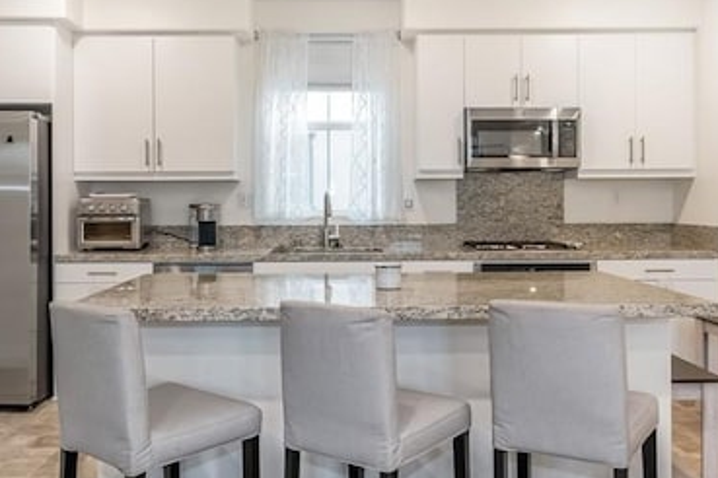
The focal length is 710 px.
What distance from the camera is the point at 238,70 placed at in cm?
488

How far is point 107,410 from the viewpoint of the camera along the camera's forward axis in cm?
190

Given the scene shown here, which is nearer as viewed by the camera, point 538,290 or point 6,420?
point 538,290

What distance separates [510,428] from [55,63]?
355 cm

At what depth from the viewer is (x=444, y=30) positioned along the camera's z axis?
15.0 feet

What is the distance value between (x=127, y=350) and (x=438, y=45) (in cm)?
336

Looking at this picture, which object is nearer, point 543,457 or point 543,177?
point 543,457

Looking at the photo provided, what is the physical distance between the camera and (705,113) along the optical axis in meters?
4.62

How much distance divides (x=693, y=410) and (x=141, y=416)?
339 centimetres

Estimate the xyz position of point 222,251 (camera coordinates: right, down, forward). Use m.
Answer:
(-0.88, 0.08, 4.58)

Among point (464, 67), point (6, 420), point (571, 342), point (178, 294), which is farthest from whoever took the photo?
point (464, 67)

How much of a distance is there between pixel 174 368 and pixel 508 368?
112 centimetres

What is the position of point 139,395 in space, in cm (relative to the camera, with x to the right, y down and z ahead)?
(-58, 41, 189)

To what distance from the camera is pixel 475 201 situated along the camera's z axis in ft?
16.5

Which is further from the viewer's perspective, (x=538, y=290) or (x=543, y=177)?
(x=543, y=177)

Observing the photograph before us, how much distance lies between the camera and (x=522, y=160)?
4608 mm

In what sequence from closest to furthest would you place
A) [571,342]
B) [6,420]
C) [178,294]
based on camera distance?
[571,342] → [178,294] → [6,420]

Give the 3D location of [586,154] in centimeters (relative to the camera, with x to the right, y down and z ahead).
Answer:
(149, -56, 472)

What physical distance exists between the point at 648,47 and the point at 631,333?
9.51 feet

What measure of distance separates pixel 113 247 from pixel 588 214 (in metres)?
3.24

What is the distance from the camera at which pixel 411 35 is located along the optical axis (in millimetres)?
4761

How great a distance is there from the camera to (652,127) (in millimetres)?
4711

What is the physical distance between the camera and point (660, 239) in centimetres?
506
